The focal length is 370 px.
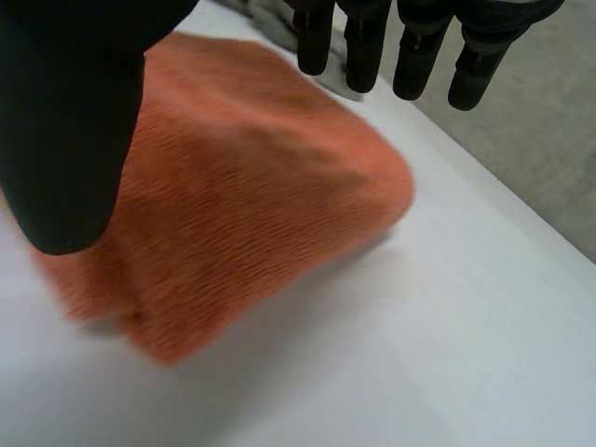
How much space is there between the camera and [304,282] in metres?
0.203

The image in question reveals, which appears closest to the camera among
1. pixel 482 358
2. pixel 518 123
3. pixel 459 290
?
pixel 482 358

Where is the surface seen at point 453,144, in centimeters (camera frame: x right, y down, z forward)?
(29.2, -14.0, 67.5)

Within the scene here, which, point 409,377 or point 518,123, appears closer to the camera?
point 409,377

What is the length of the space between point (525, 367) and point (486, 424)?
0.080 meters

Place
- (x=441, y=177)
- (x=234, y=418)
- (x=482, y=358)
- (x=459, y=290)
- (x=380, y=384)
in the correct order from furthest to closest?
1. (x=441, y=177)
2. (x=459, y=290)
3. (x=482, y=358)
4. (x=380, y=384)
5. (x=234, y=418)

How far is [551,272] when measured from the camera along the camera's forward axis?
421mm

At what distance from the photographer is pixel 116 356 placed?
13.1 cm

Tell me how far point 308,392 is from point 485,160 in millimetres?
649

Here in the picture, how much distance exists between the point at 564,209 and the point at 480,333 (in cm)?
46.6

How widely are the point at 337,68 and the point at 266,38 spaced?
0.118m

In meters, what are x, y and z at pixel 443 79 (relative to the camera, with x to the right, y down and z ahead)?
(0.295, -0.279, 0.722)

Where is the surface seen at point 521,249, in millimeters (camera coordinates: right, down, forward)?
(266, 33, 426)

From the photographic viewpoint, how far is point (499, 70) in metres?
0.647

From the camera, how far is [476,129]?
0.681 m

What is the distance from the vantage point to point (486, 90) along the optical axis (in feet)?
2.181

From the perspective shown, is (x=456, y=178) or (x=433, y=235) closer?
(x=433, y=235)

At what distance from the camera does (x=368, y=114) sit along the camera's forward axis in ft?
1.688

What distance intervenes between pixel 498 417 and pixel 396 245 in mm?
127

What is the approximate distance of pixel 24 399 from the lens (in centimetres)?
11.4

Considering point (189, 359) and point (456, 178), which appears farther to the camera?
point (456, 178)

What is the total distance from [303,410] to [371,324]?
72mm

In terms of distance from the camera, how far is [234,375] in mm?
146
